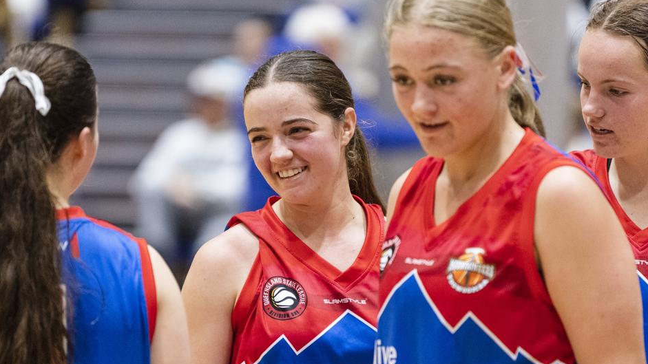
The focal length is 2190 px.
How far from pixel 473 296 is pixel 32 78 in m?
0.97

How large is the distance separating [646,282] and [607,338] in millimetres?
1152

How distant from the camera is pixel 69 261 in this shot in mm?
4157

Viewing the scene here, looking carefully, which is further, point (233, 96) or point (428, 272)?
point (233, 96)

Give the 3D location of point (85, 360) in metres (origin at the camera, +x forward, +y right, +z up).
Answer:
(4.14, -0.45, -0.34)

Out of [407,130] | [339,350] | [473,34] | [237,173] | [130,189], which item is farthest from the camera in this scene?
[130,189]

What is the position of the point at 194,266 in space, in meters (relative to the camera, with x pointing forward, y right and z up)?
(5.15, -0.30, -0.20)

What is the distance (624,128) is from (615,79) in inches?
4.9

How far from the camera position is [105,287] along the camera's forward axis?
4167mm

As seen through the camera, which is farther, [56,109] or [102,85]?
[102,85]

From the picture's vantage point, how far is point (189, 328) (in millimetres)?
5141

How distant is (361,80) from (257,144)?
31.8ft

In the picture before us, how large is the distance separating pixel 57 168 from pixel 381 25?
811cm

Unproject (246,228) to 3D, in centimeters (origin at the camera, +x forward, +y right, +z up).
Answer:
(532, -19, -11)

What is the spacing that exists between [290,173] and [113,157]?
40.6 feet

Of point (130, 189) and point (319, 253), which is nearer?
point (319, 253)

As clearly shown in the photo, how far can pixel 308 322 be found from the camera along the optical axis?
5070 mm

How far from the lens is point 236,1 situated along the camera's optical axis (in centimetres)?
1917

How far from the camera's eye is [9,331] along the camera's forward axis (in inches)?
160

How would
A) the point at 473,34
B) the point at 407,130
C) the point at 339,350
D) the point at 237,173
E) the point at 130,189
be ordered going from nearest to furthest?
1. the point at 473,34
2. the point at 339,350
3. the point at 407,130
4. the point at 237,173
5. the point at 130,189

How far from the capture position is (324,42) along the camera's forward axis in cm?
1373

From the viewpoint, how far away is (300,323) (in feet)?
16.6

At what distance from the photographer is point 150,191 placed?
558 inches
